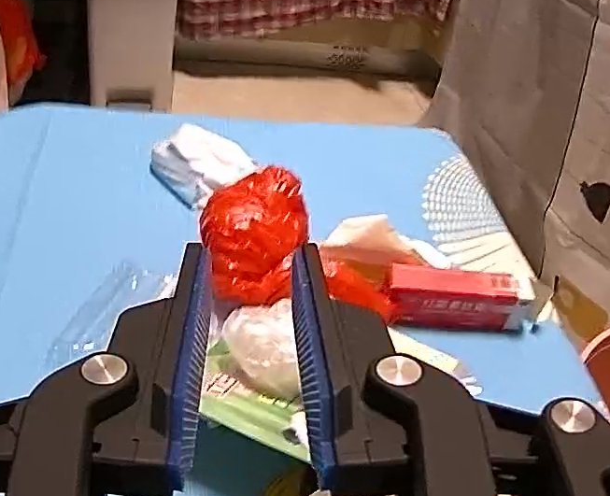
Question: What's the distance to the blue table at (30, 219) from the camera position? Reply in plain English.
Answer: It's 0.397 m away.

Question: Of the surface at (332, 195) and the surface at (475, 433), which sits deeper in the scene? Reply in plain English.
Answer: the surface at (332, 195)

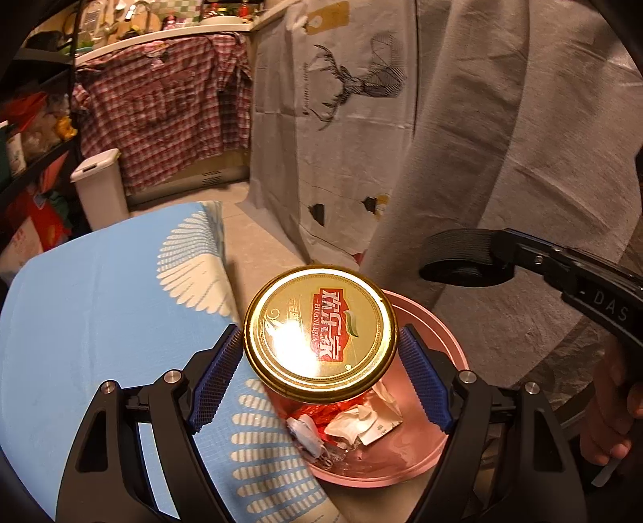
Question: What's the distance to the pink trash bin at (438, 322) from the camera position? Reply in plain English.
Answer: It's 0.293 m away.

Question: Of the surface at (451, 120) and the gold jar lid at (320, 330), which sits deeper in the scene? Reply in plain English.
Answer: the surface at (451, 120)

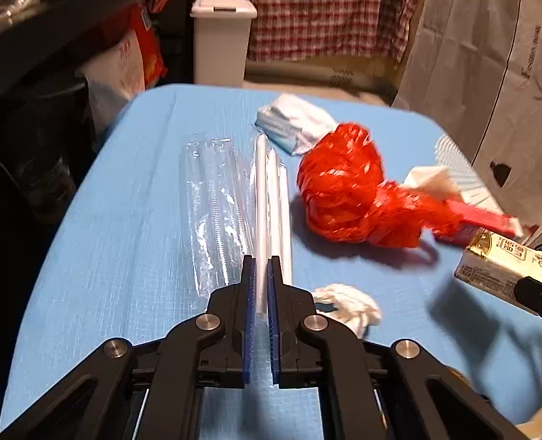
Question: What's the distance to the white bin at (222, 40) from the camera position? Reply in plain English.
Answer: It's 0.746 m away.

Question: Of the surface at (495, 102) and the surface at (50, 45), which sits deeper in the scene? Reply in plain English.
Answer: the surface at (495, 102)

